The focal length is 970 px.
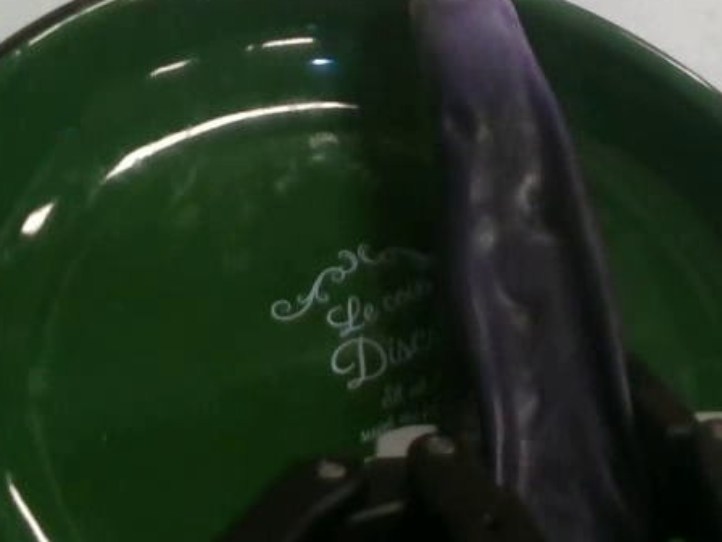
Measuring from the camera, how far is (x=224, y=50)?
0.26 metres

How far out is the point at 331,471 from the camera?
0.14 metres

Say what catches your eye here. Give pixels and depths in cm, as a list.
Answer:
- purple eggplant (518, 279): 17.6 cm
- green plate (92, 394): 20.6 cm

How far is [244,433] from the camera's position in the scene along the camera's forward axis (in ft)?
0.69

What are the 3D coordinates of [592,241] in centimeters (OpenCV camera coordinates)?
(4.3, -0.6, 17.9)

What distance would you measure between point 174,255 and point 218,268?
0.01m

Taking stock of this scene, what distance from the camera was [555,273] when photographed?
0.579 feet

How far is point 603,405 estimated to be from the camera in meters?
0.16

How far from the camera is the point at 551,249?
0.18 meters

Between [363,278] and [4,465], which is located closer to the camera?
[4,465]

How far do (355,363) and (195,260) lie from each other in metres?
0.04

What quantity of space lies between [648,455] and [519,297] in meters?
0.04

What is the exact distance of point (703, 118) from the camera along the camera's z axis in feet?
0.84

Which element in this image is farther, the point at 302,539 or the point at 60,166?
the point at 60,166

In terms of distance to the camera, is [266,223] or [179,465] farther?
[266,223]

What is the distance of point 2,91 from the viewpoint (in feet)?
0.71

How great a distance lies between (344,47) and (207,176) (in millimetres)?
56

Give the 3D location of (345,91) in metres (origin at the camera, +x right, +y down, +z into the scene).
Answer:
(-0.004, -0.050, 0.267)
